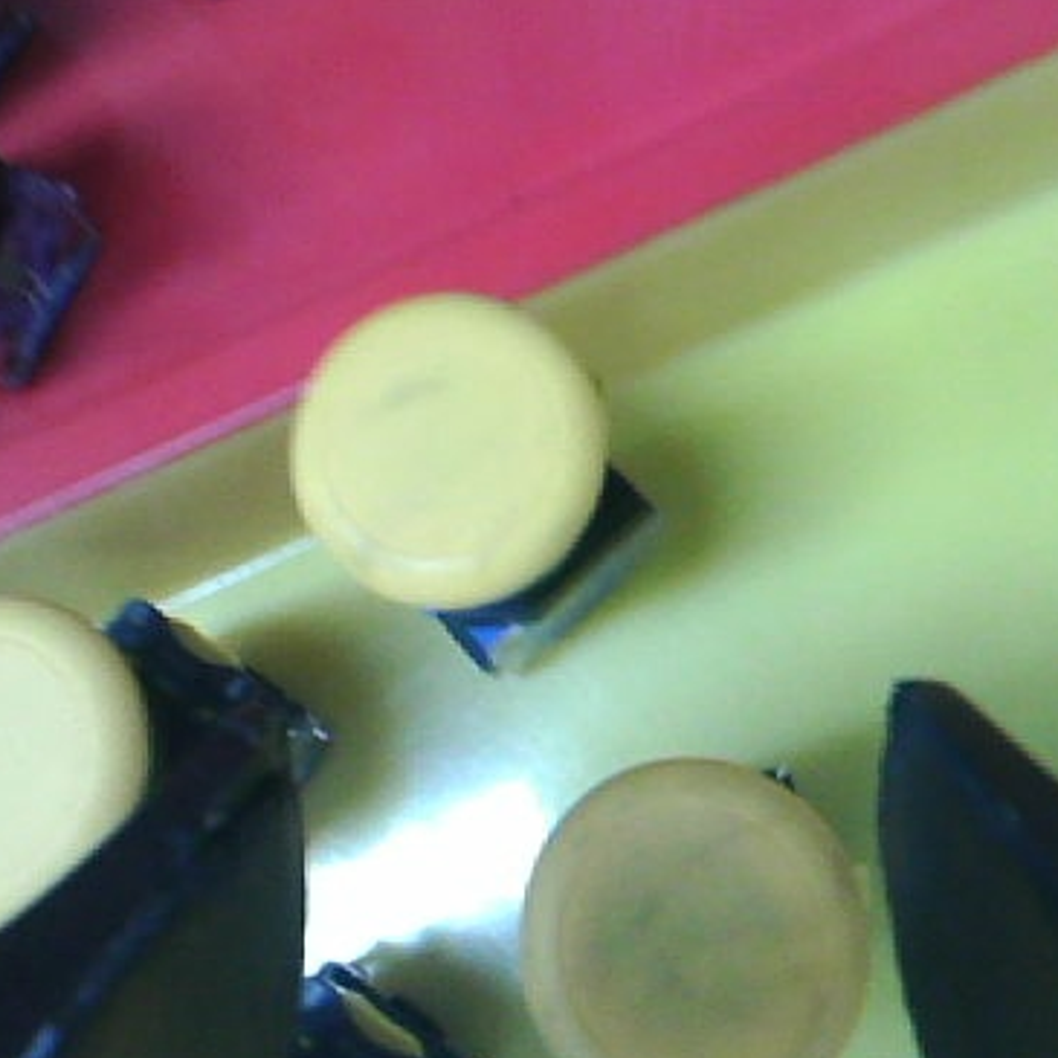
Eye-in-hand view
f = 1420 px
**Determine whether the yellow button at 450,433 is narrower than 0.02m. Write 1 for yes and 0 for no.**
0

